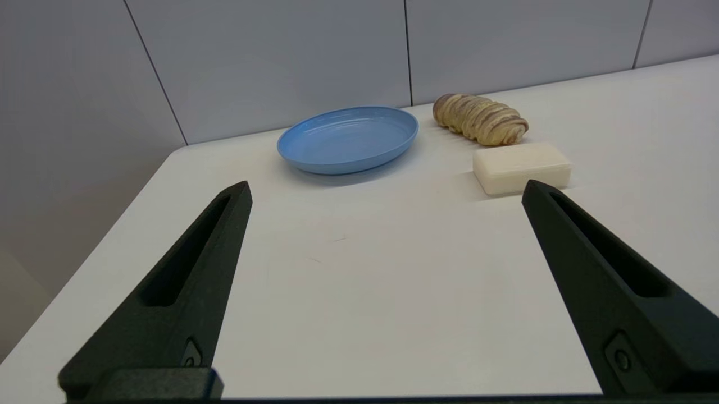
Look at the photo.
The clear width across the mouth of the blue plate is 19.0 centimeters.
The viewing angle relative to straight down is 57°.
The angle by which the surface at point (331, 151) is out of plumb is 90°.
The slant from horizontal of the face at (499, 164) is 4°.
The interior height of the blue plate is 2.3 centimeters.
